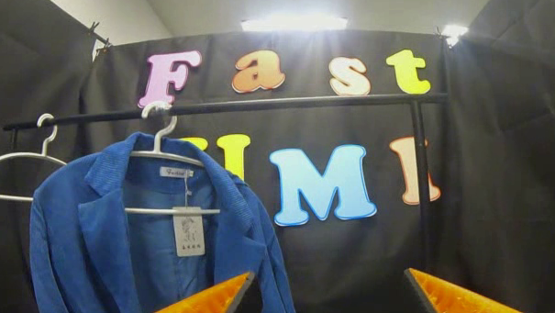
Between the surface at (174, 295) and the surface at (479, 179), the one that lies farther from the camera is the surface at (479, 179).
The distance of the rail at (294, 104) from the surface at (174, 295) is about 42.6 centimetres.
The surface at (351, 117) lies at a distance from the surface at (479, 179) of about 58.7 centimetres.
From the look of it, the rail at (294, 104) is 45.5 centimetres from the camera.
From the look of it, the surface at (351, 117) is 116.0 centimetres from the camera.
From the viewpoint of this photo, the surface at (346, 271) is 92.8 centimetres away.
The distance from the camera to the surface at (481, 92) is 91.0 centimetres.
